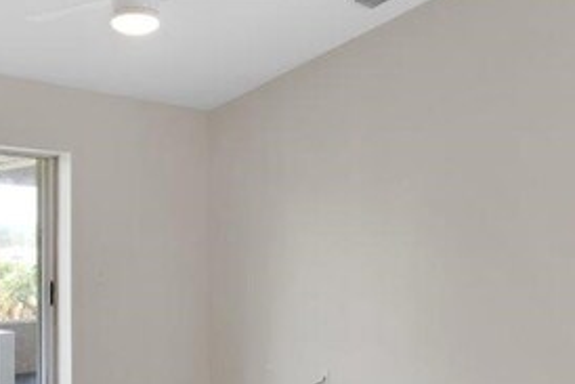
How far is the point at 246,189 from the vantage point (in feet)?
21.1

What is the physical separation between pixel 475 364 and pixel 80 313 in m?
2.90

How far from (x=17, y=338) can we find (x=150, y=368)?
46.0 inches

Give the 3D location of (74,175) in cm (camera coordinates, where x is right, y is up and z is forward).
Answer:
(-166, 13, 563)

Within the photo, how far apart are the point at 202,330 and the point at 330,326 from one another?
1362mm

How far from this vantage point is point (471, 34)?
17.2 feet

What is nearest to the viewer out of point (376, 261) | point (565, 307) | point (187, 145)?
point (565, 307)

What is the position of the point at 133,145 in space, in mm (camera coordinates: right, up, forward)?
(-1292, 380, 6118)

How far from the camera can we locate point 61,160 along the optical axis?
5.68 metres

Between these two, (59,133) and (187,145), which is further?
(187,145)

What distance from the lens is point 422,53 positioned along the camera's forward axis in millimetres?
5467

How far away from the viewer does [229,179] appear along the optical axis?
658 cm

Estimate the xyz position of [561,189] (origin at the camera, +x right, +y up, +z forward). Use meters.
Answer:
(1.64, -0.01, 4.78)

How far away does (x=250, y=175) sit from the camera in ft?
21.1

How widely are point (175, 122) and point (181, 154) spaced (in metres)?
0.28

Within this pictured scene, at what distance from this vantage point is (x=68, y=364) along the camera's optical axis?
5473 millimetres

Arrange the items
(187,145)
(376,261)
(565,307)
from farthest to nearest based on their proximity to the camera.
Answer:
(187,145) → (376,261) → (565,307)

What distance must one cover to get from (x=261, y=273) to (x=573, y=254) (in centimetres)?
252

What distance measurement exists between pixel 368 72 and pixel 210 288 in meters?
2.35

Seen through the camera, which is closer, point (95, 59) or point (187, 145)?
point (95, 59)

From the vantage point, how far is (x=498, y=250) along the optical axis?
16.4 feet

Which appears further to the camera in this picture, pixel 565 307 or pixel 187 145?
pixel 187 145

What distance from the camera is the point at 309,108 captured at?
6078mm
